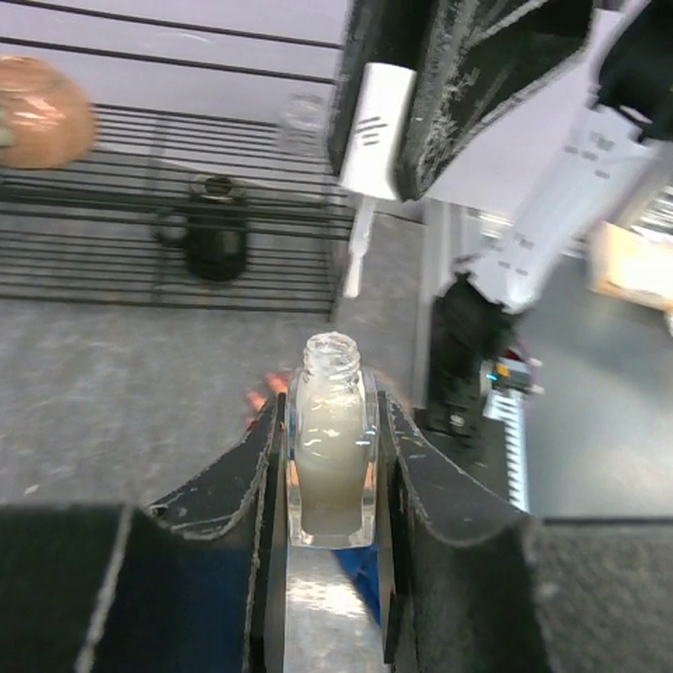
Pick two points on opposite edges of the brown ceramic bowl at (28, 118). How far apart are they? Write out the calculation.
True size ≈ 11.2 cm
Edge pixels: (28, 56), (28, 167)
Apparent size = 167 - 56 = 111 px
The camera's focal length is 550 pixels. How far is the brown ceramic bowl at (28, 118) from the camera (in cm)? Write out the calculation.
Distance from the camera = focal length × true size / apparent size = 550 × 11.2 / 111 = 55.5 cm
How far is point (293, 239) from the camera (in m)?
0.760
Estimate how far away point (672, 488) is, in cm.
63.5
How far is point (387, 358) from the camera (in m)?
0.673
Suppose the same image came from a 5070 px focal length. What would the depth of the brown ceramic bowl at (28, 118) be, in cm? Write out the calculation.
Distance from the camera = focal length × true size / apparent size = 5070 × 11.2 / 111 = 511.6 cm
